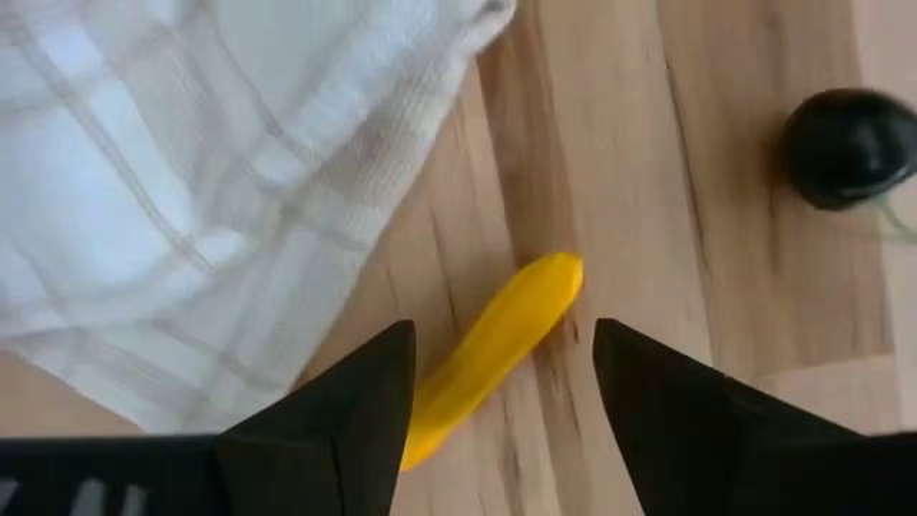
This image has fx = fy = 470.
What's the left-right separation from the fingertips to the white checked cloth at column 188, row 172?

2.6 in to the left

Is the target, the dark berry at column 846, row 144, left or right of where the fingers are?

right

